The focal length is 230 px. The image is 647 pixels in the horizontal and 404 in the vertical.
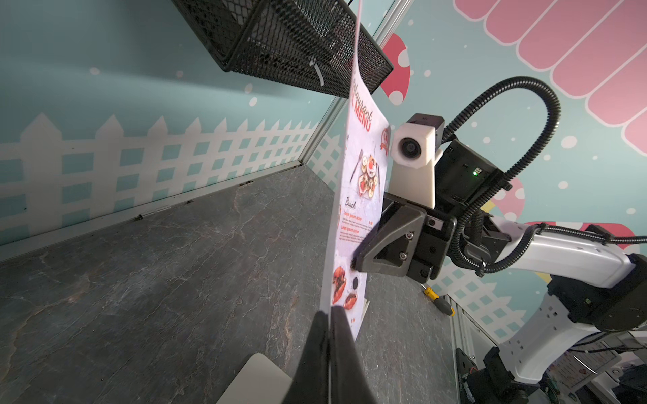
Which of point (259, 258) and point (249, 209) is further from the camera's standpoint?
point (249, 209)

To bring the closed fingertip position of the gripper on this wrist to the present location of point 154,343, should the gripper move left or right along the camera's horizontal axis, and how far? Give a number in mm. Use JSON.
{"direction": "left", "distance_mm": 219}

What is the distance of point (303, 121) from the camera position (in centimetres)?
73.2

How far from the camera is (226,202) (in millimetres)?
517

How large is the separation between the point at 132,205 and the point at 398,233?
46.0 cm

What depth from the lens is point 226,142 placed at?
505 mm

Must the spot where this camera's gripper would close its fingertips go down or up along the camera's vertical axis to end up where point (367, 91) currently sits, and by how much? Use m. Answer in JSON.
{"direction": "up", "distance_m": 0.111}

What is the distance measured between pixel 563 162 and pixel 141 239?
3.239 ft

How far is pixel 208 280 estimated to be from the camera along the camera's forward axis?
14.89 inches

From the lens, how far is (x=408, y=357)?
52.4cm

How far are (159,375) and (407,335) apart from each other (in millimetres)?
519

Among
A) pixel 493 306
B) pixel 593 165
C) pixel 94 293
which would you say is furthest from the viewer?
pixel 493 306

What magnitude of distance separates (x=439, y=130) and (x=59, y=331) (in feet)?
1.487

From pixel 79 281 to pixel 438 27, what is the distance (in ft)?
3.019

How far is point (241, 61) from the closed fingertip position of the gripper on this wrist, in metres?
0.171

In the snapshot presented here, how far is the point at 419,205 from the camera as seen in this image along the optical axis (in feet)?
0.835

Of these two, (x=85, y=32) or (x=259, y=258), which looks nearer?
(x=85, y=32)

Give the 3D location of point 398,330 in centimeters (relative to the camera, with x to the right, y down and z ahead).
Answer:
(17.9, 31.5, 56.5)

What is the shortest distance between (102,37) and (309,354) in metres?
0.348

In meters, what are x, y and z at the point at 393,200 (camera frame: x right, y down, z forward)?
(0.075, 0.004, 0.252)

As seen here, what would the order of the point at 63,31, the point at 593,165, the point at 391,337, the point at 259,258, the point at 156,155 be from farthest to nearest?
1. the point at 593,165
2. the point at 391,337
3. the point at 259,258
4. the point at 156,155
5. the point at 63,31

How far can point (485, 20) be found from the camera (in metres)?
0.608

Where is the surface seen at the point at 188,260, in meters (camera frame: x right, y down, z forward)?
(-0.233, 0.101, 0.381)

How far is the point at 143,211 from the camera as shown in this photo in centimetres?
40.6

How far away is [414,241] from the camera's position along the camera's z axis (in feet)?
0.779

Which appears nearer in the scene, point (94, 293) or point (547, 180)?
point (94, 293)

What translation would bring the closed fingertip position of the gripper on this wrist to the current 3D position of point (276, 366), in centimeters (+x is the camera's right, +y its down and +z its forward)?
(-7.8, 19.8, 25.7)
